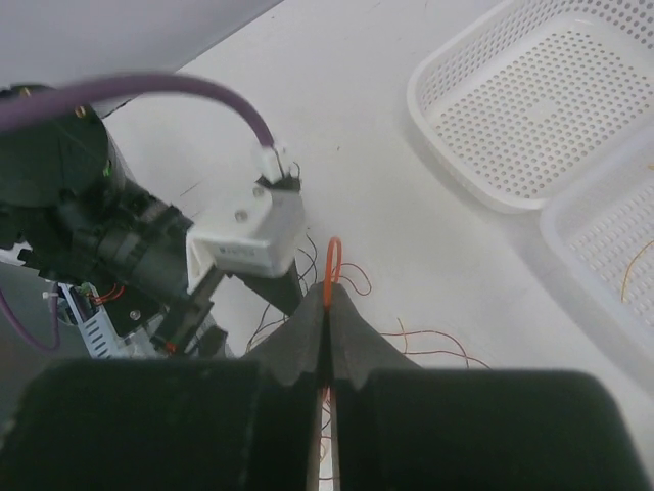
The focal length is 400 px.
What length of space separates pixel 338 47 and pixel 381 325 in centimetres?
43.3

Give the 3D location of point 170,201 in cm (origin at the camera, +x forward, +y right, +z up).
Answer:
(58.3, -23.5, 6.5)

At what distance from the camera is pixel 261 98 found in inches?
24.10

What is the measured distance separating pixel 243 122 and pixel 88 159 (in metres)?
0.43

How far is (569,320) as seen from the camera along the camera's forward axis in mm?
464

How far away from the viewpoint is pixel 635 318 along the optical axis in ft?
1.18

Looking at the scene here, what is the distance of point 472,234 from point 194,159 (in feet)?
1.35

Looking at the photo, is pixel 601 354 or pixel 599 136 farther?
pixel 599 136

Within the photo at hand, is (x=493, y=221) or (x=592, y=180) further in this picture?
(x=493, y=221)

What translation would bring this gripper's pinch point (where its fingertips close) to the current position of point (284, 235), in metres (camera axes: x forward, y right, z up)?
(0.035, -0.020, 0.022)

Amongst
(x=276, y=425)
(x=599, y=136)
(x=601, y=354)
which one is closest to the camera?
(x=276, y=425)

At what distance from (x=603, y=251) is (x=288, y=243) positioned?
0.45m

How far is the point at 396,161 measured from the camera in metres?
0.55

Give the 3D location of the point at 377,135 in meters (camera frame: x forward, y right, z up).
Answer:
(0.568, 0.067, 0.156)

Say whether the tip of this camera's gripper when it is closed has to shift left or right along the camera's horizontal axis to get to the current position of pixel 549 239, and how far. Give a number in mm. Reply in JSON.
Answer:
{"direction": "right", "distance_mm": 217}

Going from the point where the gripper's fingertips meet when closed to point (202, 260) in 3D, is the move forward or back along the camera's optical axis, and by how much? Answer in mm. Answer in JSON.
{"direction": "forward", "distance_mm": 53}

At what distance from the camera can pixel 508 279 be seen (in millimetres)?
485

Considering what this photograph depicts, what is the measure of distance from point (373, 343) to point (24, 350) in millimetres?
634

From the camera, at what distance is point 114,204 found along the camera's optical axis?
225 mm

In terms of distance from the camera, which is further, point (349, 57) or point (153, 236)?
point (349, 57)

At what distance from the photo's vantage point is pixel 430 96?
53.9 centimetres

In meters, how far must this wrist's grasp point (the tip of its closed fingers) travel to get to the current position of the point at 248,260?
0.06

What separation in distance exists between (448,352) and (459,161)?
0.22 metres

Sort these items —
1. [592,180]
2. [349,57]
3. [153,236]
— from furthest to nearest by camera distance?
[349,57] > [592,180] > [153,236]

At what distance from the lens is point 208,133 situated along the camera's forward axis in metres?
0.61

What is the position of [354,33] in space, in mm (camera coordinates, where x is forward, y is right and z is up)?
(630, 37, 335)

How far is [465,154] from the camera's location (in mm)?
536
